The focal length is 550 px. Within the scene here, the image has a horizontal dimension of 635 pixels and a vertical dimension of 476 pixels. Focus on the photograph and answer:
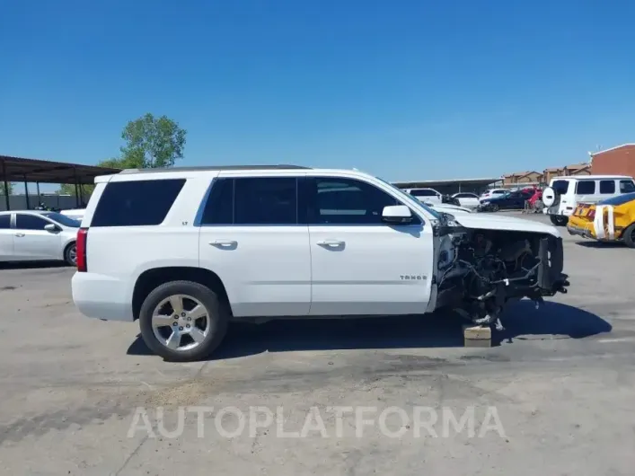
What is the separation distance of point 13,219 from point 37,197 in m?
32.8

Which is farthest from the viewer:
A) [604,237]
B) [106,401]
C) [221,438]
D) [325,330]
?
[604,237]

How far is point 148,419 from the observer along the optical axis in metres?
4.42

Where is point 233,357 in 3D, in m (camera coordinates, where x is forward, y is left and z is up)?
(5.95, 0.90, -1.28)

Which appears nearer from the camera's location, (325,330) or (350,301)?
(350,301)

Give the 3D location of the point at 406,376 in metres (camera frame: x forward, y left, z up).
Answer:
(5.21, -0.84, -1.31)

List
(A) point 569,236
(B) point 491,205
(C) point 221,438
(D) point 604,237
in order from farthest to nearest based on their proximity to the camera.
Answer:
(B) point 491,205 → (A) point 569,236 → (D) point 604,237 → (C) point 221,438

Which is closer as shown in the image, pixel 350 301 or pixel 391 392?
pixel 391 392

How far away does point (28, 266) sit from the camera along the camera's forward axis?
14486mm

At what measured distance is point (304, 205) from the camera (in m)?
5.82

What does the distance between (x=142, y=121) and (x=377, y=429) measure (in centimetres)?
6130

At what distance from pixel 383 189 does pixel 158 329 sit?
9.18 feet

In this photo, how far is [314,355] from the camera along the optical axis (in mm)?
5930

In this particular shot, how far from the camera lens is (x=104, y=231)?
576 cm

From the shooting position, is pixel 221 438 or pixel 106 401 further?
pixel 106 401

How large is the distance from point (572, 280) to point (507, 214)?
2787cm

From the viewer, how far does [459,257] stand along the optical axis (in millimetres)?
6208

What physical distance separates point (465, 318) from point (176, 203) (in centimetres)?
363

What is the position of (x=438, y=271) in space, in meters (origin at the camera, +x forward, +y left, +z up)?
(5.86, -1.29, -0.36)

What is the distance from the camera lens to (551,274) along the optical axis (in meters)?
6.13

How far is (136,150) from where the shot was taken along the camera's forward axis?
60391 mm

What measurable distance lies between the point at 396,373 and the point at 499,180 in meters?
68.9

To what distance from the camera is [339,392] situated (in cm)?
486
